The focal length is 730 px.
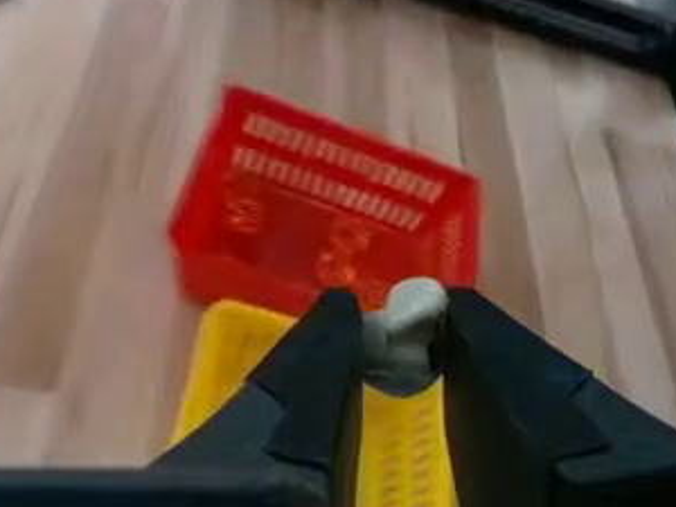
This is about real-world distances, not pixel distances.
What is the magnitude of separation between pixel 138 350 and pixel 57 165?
4.59 inches

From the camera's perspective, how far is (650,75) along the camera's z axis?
0.66 m

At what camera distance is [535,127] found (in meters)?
0.56

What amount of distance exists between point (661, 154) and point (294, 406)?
1.969 feet

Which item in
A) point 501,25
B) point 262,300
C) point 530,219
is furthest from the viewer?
point 501,25

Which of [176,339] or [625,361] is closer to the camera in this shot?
[176,339]

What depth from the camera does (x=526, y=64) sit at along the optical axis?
1.973ft

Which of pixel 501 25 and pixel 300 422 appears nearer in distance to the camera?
pixel 300 422

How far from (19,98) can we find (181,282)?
153mm

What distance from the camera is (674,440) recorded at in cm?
6.5

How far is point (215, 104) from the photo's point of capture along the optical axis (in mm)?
456

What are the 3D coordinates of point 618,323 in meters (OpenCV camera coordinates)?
(0.180, 0.044, 0.473)

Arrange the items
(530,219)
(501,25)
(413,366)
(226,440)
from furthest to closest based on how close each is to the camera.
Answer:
1. (501,25)
2. (530,219)
3. (413,366)
4. (226,440)

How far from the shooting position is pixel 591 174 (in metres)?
0.55

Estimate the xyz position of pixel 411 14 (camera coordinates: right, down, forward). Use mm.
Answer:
(60, -196, 585)

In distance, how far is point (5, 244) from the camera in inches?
14.07

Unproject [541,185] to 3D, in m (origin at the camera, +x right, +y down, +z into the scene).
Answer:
(0.146, -0.049, 0.523)

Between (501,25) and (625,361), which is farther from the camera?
(501,25)

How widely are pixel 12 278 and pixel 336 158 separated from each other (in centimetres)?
18.0

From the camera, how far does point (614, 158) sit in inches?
22.46

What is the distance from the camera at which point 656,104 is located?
0.64m

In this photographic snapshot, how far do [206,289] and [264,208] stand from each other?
7.5cm

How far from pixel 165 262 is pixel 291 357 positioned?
31.4cm
